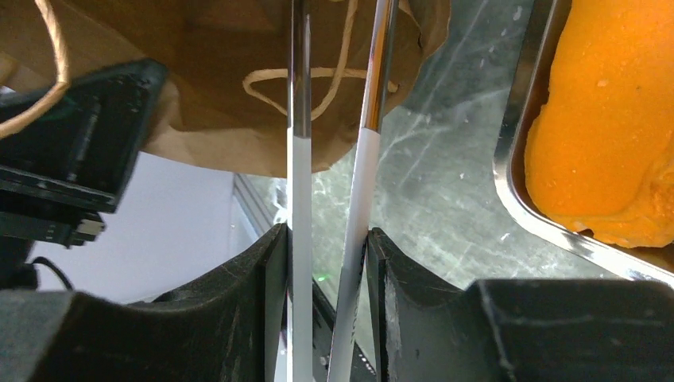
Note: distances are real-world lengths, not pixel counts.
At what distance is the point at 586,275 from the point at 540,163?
66 millimetres

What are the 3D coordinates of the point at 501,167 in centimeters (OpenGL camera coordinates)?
(8.9, 1.2, -19.3)

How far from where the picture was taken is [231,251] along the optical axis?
2.382 ft

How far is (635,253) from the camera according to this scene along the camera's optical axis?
0.484 feet

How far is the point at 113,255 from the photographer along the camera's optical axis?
1.933 feet

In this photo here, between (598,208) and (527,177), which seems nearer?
(598,208)

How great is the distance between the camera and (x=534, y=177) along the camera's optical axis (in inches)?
6.42

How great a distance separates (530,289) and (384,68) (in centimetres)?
10.8

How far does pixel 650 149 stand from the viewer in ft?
0.391

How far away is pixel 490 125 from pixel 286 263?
0.495 ft

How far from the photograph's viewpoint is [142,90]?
18.6cm

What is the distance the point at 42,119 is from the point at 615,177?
25.1 centimetres

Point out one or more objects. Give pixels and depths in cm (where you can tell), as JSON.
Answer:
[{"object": "bag", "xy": [214, 79]}, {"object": "bread", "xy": [612, 119], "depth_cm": 12.9}, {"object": "cord", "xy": [326, 72]}, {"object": "tray", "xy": [517, 159], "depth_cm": 18.5}]

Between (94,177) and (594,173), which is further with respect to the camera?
(94,177)

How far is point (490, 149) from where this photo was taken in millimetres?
210

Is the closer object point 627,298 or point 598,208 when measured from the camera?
point 627,298

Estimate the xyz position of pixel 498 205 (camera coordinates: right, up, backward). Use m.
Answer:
(0.095, -0.010, -0.210)

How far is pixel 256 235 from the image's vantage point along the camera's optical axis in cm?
57.7
